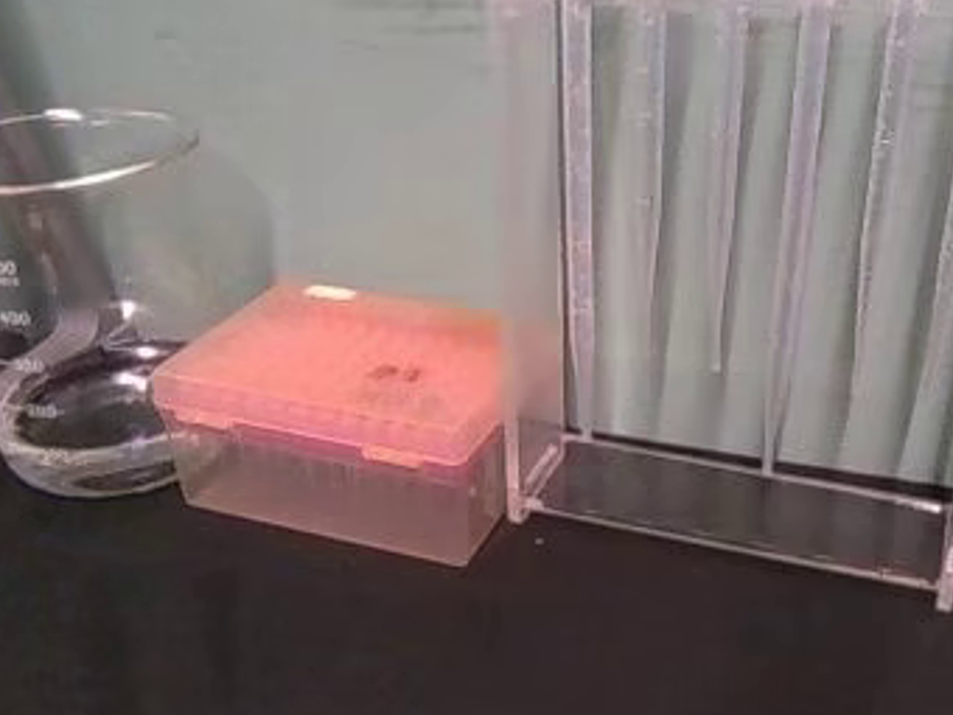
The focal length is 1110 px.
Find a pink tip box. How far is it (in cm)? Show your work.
Location: (337, 413)
Endpoints: (154, 384), (502, 444)
Span in the image = √((502 − 154)² + (444 − 384)²) = 353 px
Physical span ≈ 11.9 cm
Distance from the camera = focal length × physical span / span in the image = 1110 × 11.9 / 353 = 37.4 cm
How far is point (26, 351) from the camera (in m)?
0.362
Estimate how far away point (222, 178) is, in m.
0.431
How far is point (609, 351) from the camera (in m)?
0.418
